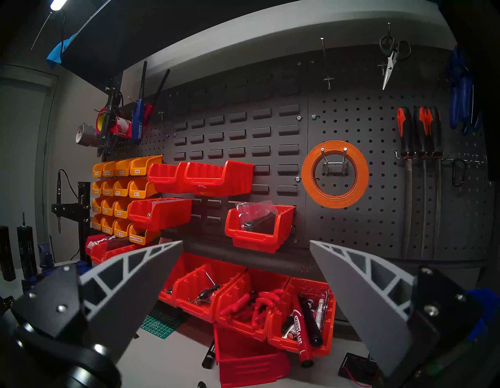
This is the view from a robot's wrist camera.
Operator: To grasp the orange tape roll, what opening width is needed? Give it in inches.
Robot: Maybe 4.4 inches.
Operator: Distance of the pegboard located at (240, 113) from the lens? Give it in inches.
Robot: 20.8 inches from the camera.
